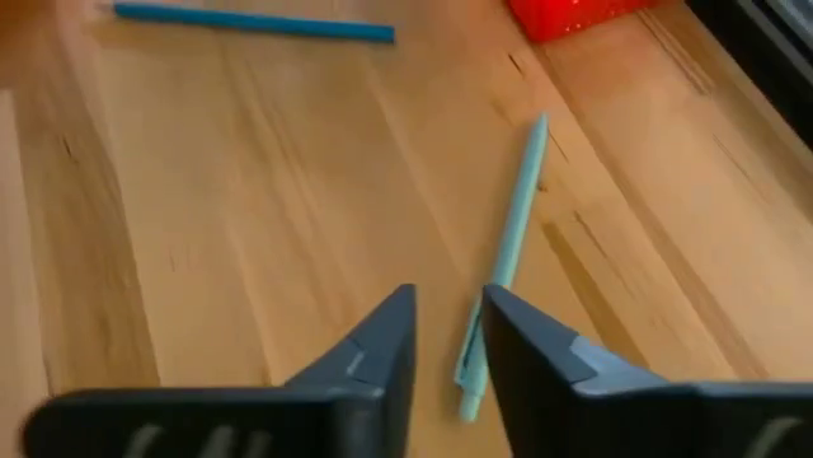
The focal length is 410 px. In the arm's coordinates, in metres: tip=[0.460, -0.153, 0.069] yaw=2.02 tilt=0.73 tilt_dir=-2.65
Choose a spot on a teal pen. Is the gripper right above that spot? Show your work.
Teal pen: pixel (510, 260)
Where the gripper would land: (444, 332)
Offset right in the image ≈ 0.030 m
Offset up in the image ≈ 0.031 m
Image right, in the arm's axes = (cos(yaw), sin(yaw)) = (cos(2.02), sin(2.02)) = (-0.434, 0.901)
Image up, in the arm's axes = (-sin(yaw), cos(yaw)) = (-0.901, -0.434)
Move = offset right × image right + offset up × image up = 0.030 × (-0.434, 0.901) + 0.031 × (-0.901, -0.434) = (-0.041, 0.014) m
Target = tip + move = (0.460, -0.153) + (-0.041, 0.014) = (0.419, -0.139) m
Length of the move = √((-0.041)² + 0.014²) = 0.043 m
Lined up (within 0.02 m)? 0.043 ≥ 0.02, so no
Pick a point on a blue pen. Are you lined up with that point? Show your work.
Blue pen: pixel (254, 23)
Where the gripper would land: (444, 332)
Offset right in the image ≈ -0.101 m
Offset up in the image ≈ 0.163 m
Image right, in the arm's axes = (cos(yaw), sin(yaw)) = (cos(2.02), sin(2.02)) = (-0.434, 0.901)
Image up, in the arm's axes = (-sin(yaw), cos(yaw)) = (-0.901, -0.434)
Move = offset right × image right + offset up × image up = -0.101 × (-0.434, 0.901) + 0.163 × (-0.901, -0.434) = (-0.103, -0.162) m
Target = tip + move = (0.460, -0.153) + (-0.103, -0.162) = (0.357, -0.315) m
Length of the move = √((-0.103)² + (-0.162)²) = 0.192 m
Lined up (within 0.02 m)? 0.192 ≥ 0.02, so no
